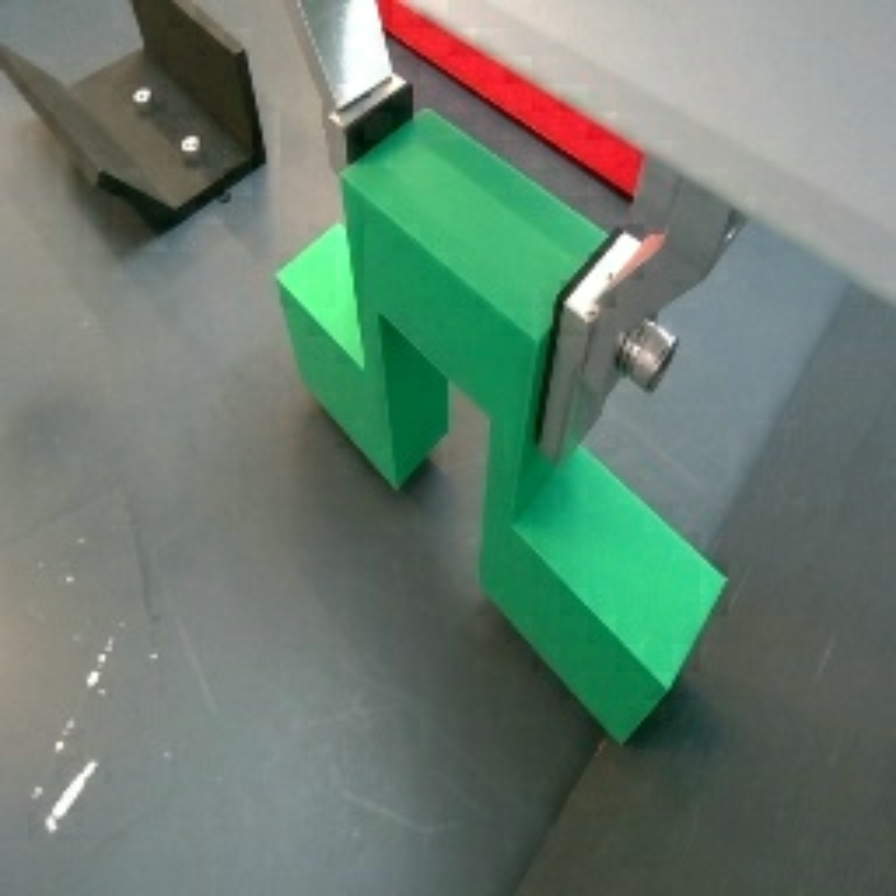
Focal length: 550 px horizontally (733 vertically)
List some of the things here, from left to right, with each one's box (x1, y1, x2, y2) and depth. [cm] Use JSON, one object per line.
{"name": "black metal bracket", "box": [0, 0, 266, 228], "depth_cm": 31.2}
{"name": "red plastic part", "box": [378, 0, 644, 196], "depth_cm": 29.6}

